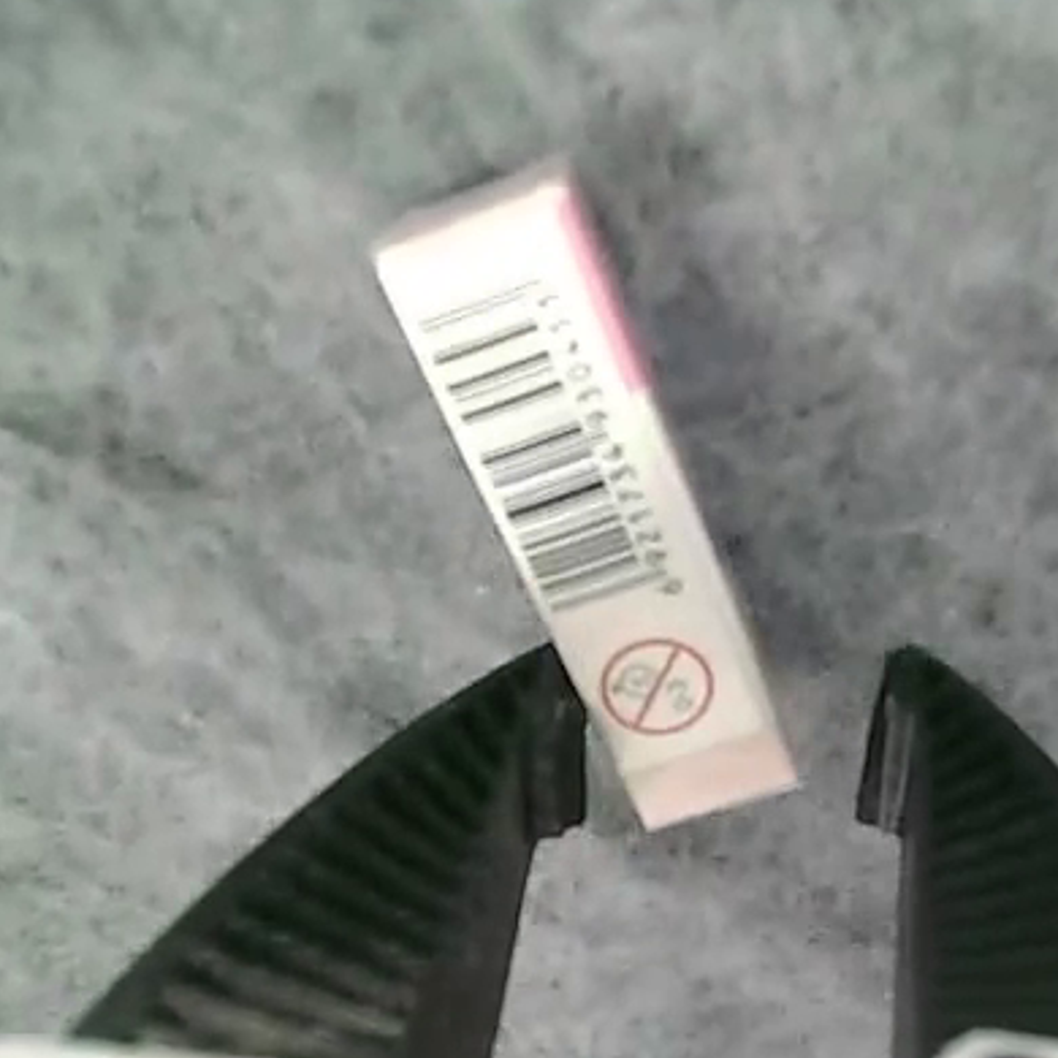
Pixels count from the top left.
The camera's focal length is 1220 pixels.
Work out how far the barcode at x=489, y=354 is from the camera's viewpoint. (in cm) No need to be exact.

~10 centimetres

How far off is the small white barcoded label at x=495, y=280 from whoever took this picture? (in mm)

~101 millimetres

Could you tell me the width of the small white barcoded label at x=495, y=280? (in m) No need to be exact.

~0.02 metres

